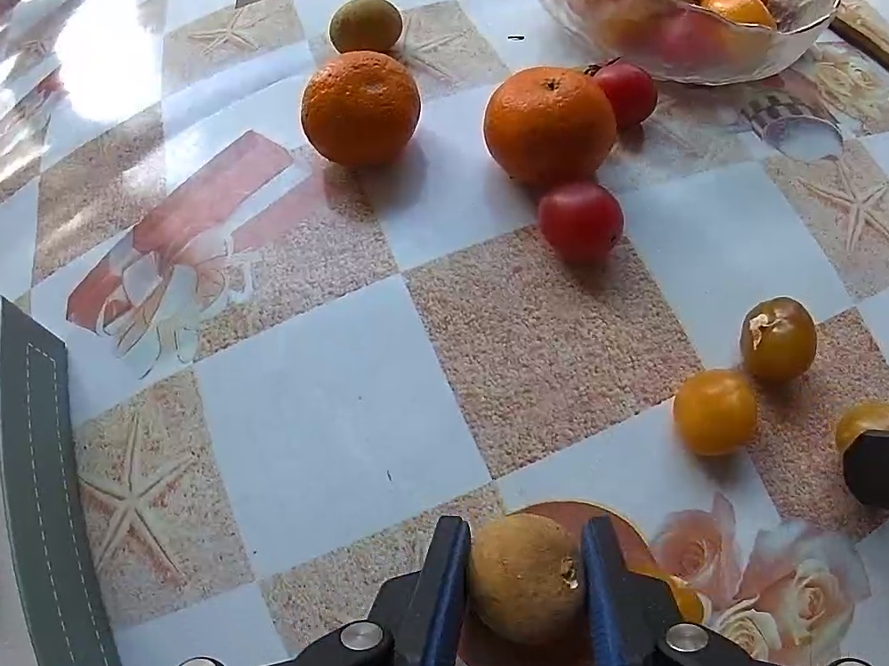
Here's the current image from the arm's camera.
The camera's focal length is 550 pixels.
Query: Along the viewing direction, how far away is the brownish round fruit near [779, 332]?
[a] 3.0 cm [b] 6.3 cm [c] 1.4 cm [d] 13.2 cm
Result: [d] 13.2 cm
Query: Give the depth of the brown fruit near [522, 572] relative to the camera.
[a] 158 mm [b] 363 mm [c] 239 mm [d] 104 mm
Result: [d] 104 mm
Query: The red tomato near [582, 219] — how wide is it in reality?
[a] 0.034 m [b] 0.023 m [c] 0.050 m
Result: [b] 0.023 m
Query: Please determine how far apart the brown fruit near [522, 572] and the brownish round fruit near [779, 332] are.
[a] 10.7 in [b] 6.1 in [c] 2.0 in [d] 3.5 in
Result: [d] 3.5 in
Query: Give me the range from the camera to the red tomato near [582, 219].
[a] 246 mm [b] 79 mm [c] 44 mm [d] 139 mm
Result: [d] 139 mm
